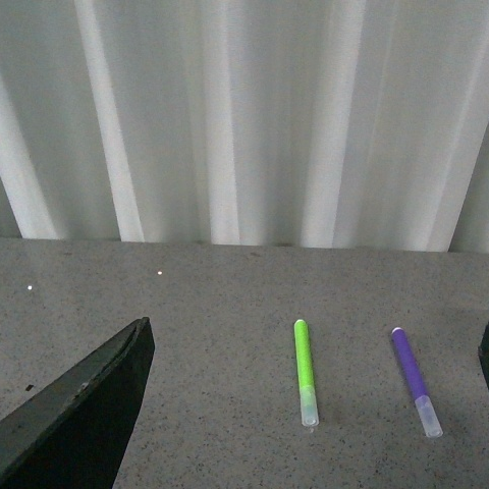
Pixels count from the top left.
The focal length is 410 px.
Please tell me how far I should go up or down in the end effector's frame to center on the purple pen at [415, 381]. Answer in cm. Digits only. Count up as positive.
-25.7
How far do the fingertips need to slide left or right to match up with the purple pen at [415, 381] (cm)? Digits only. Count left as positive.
-13.6
